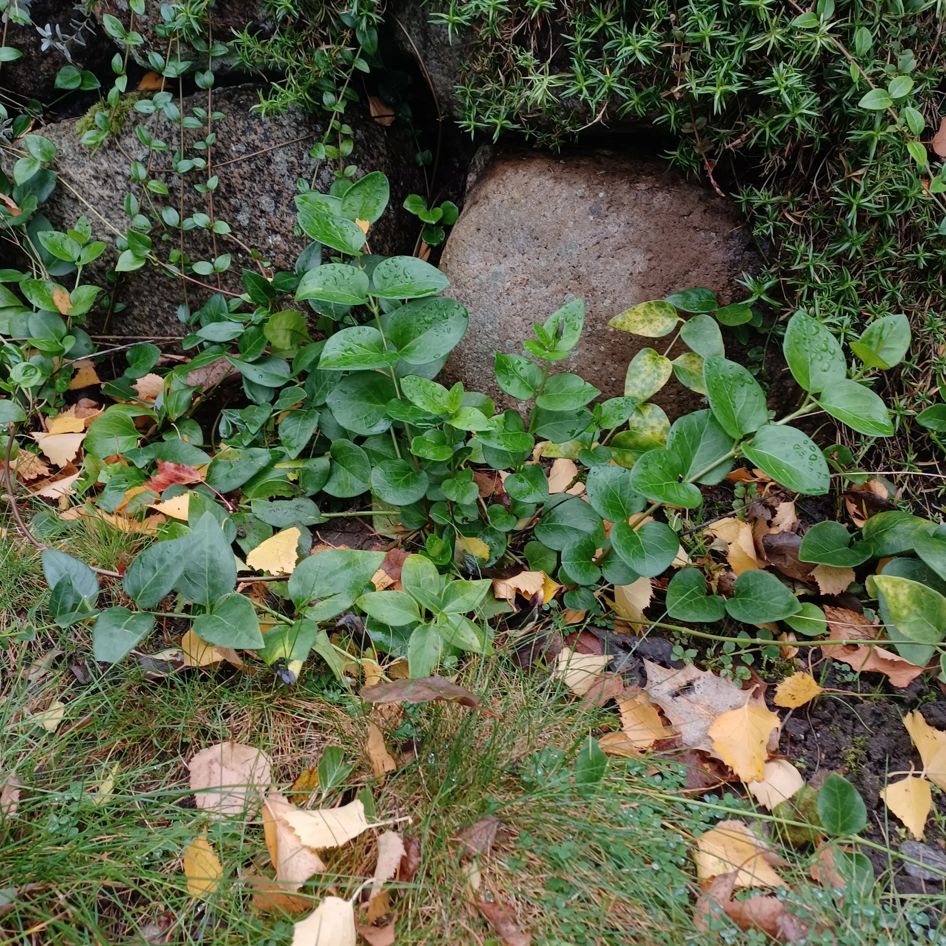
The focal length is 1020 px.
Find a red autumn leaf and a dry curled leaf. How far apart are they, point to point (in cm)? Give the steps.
Red autumn leaf: at (172, 476), depth ≈ 71.5 cm
Dry curled leaf: at (425, 693), depth ≈ 55.2 cm
Difference in the image plane ≈ 21.9 cm
Depth difference = 71.5 − 55.2 = 16.3 cm
Distance = √(difference in the image plane² + depth difference²) = √(21.9² + 16.3²) = 27.3 cm
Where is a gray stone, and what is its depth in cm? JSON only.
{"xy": [237, 197], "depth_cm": 79.8}
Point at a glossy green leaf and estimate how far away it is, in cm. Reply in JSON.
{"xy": [332, 580], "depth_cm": 62.4}
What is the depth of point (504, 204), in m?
0.75
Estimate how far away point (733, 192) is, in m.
0.71
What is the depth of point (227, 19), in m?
0.77
